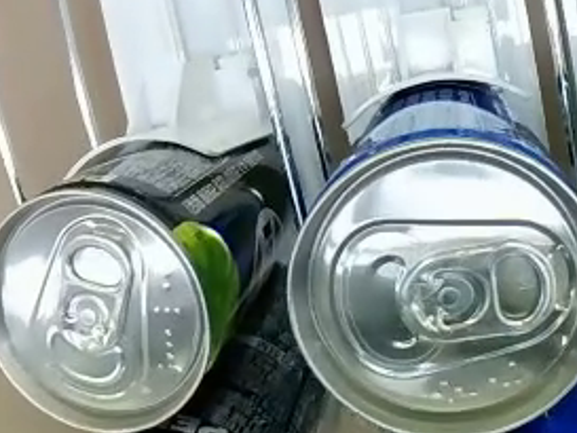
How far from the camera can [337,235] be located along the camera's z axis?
0.389 feet

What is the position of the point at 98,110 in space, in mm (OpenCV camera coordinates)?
(-69, -38, 270)

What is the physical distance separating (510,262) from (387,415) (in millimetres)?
32

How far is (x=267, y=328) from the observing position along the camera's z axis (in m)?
0.209

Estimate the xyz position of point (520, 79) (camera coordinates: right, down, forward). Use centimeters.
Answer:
(7.3, -4.5, 23.4)

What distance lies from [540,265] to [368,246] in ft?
0.087

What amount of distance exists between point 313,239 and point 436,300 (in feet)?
0.070

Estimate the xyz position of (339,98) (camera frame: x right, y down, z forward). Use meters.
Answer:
(0.016, -0.038, 0.247)

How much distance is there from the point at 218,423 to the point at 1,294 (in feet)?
0.181

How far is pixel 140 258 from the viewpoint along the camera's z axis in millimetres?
145

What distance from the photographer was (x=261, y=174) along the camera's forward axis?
0.769 ft

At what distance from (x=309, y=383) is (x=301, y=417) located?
0.017m

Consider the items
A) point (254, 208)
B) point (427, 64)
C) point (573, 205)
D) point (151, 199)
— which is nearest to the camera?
point (573, 205)

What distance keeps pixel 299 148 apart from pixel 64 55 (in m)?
0.094

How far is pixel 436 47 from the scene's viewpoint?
23.7cm

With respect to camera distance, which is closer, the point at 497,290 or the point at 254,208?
the point at 497,290

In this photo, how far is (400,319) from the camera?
0.118 metres

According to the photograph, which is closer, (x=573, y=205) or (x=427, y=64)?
(x=573, y=205)

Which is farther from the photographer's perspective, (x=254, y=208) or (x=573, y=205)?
(x=254, y=208)

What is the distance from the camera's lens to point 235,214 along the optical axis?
175 mm

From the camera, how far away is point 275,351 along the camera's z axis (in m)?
0.203

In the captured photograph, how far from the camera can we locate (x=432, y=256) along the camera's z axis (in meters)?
0.115

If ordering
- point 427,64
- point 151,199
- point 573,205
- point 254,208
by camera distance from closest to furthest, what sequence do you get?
point 573,205
point 151,199
point 254,208
point 427,64
